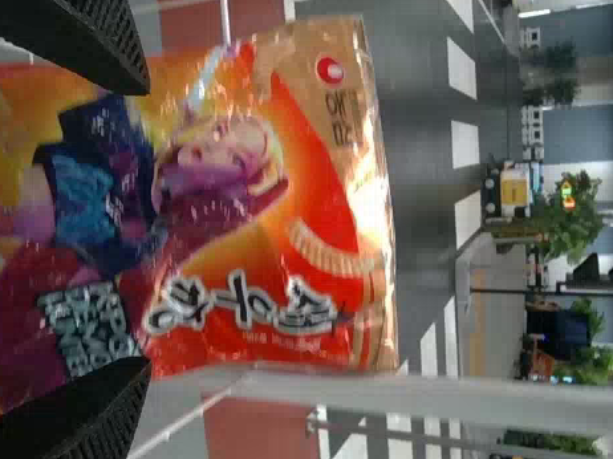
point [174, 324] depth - 23.5 centimeters
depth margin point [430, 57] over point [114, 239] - 464.7 centimeters
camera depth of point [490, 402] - 22.5 centimeters
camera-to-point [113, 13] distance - 12.8 centimeters
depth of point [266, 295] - 22.8 centimeters
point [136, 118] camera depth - 20.6 centimeters
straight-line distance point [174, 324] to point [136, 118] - 8.9 centimeters
